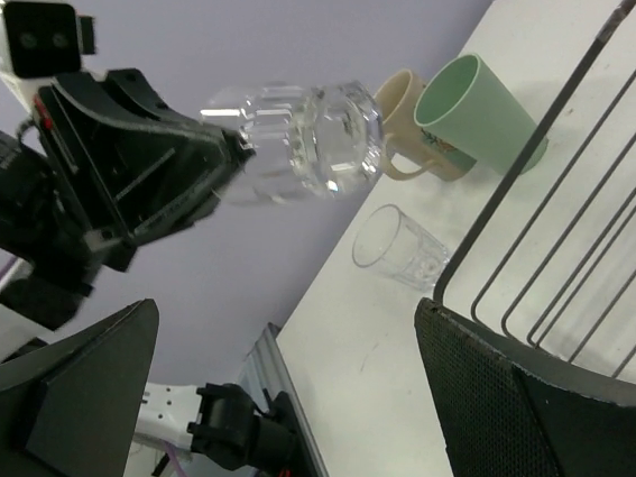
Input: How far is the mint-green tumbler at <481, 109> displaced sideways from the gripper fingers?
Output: Approximately 19.0cm to the right.
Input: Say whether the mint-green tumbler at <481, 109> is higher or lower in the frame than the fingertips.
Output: In the frame, the mint-green tumbler at <481, 109> appears higher than the fingertips.
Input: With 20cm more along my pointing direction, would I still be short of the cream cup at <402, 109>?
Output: Yes.
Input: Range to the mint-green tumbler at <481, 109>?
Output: It's 42.9cm away.
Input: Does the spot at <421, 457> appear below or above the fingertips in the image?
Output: In the image, the spot at <421, 457> is below the fingertips.
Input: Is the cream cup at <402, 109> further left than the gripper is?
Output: No.
